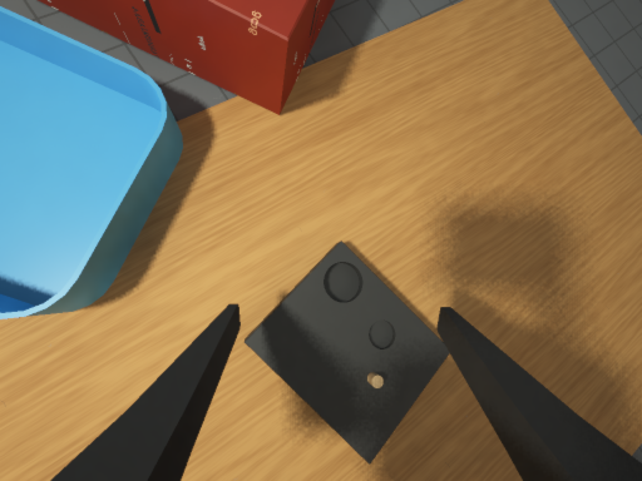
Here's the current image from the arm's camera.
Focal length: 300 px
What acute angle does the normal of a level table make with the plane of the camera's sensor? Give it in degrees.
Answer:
75
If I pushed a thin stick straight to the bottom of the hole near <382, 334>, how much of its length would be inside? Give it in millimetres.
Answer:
3
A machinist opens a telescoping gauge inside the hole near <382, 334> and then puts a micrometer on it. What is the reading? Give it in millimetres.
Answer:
15
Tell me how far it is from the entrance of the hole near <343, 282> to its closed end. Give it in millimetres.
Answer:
6
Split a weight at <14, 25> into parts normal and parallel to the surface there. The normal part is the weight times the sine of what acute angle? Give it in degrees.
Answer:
0
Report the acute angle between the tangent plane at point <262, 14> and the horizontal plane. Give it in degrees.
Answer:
0
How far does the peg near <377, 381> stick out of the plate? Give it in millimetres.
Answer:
6
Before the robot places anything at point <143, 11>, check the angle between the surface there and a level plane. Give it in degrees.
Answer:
90
